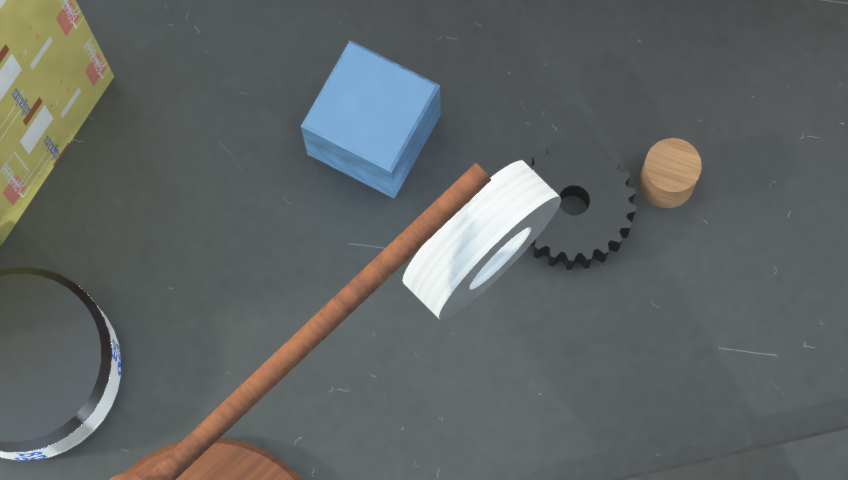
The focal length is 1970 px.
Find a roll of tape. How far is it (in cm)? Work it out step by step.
Pixel: (479, 237)
Endpoints: (421, 300), (541, 180)
Apparent size = √((541 − 421)² + (300 − 180)²) = 170 px
True size ≈ 6.2 cm
Depth = focal length × true size ÷ apparent size = 1970 × 6.2 ÷ 170 = 71.8 cm
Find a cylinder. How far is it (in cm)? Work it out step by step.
Pixel: (670, 173)
Endpoints: (656, 205), (683, 141)
Apparent size = √((683 − 656)² + (205 − 141)²) = 69 px
True size ≈ 3.4 cm
Depth = focal length × true size ÷ apparent size = 1970 × 3.4 ÷ 69 = 97.1 cm
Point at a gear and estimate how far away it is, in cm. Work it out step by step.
Pixel: (598, 197)
Endpoints: (581, 145), (584, 268)
Apparent size = √((584 − 581)² + (268 − 145)²) = 123 px
True size ≈ 5.8 cm
Depth = focal length × true size ÷ apparent size = 1970 × 5.8 ÷ 123 = 92.9 cm
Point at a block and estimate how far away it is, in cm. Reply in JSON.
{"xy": [371, 119], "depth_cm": 90.0}
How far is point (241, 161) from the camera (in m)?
0.945
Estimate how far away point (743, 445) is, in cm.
90.8
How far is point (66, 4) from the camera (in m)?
0.851
